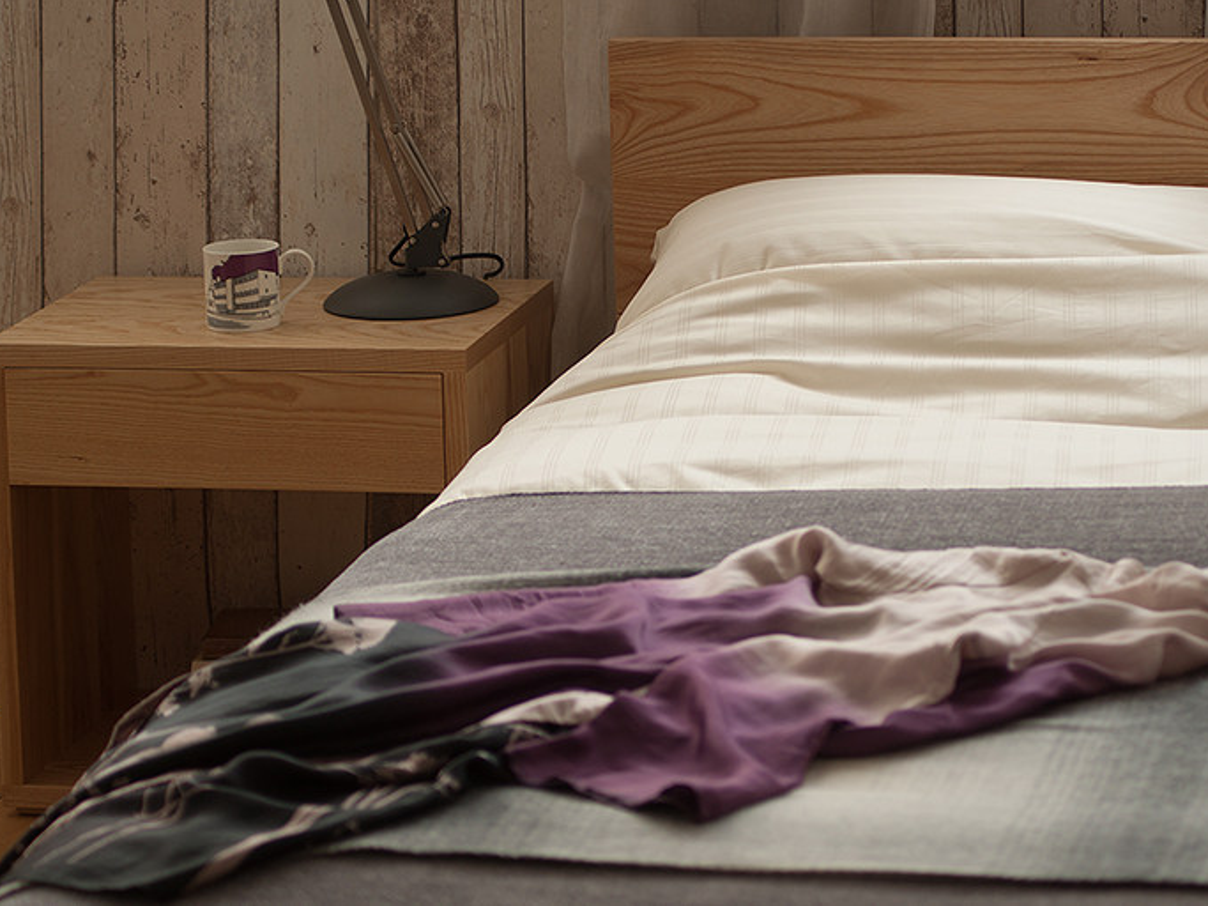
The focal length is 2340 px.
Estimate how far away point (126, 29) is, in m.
2.589
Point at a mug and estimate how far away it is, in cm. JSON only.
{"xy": [246, 284], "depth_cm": 231.3}
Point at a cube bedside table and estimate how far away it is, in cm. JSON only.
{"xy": [197, 432], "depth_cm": 229.4}
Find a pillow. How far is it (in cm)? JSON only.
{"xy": [964, 222], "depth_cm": 207.9}
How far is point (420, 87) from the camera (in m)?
2.572
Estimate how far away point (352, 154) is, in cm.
258.7
